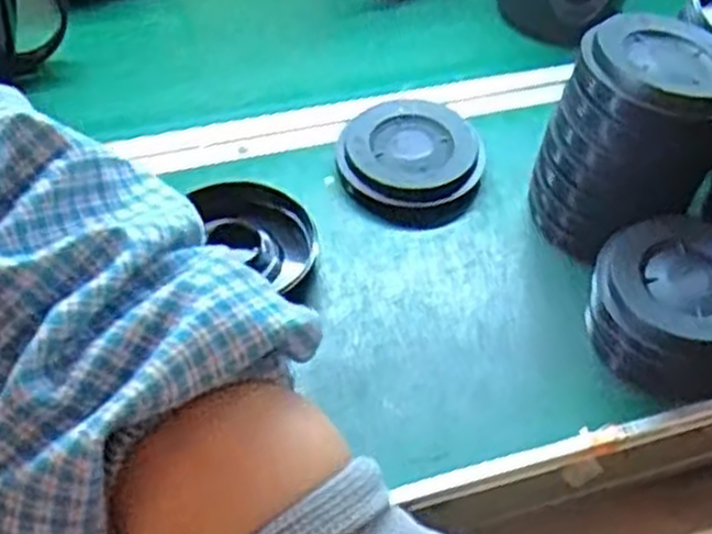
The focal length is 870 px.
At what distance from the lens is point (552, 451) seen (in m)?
0.567

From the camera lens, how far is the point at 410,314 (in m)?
0.642

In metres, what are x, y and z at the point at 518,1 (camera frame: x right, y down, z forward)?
(0.165, -0.271, 0.885)

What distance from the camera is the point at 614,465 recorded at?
0.701m

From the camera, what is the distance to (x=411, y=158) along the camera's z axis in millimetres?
718

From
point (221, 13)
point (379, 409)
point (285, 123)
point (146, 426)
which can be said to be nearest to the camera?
point (146, 426)

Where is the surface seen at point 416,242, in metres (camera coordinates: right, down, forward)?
(0.048, -0.020, 0.692)

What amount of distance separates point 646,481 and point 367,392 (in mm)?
283

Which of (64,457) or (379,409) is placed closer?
(64,457)

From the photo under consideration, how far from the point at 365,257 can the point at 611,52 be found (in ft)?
0.783

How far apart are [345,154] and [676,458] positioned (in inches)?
14.72

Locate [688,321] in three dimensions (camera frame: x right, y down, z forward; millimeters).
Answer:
(218, 36, 562)

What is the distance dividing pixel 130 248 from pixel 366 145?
1.651ft

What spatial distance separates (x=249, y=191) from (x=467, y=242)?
17.4 centimetres

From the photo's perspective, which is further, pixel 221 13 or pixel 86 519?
pixel 221 13

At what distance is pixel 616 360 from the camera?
2.077 feet

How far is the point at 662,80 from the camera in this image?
1.977 ft

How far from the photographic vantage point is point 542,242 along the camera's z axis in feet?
2.296

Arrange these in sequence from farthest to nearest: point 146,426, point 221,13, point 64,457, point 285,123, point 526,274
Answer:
point 221,13
point 285,123
point 526,274
point 146,426
point 64,457

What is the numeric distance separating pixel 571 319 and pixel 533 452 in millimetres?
124

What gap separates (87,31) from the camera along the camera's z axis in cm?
85.9

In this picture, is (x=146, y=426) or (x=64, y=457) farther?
(x=146, y=426)

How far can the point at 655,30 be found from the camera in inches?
25.30
